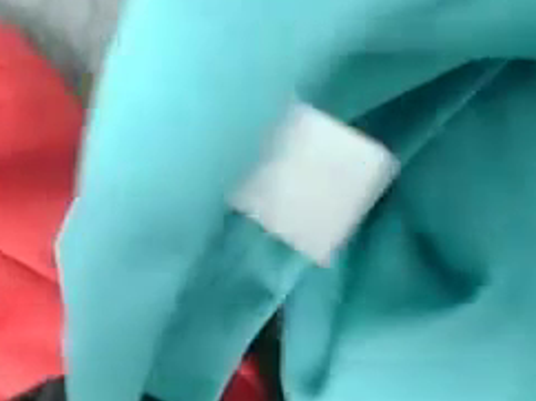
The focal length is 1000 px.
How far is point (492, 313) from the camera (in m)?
0.151
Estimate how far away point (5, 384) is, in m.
0.175
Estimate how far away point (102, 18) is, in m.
0.207
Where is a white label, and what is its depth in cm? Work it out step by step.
Location: (322, 176)
Edges: (278, 238), (351, 130)
Apparent size = √((351 − 278)² + (238 − 130)²) = 130 px
True size ≈ 1.3 cm
Depth = focal length × true size ÷ apparent size = 1000 × 1.3 ÷ 130 = 10.0 cm
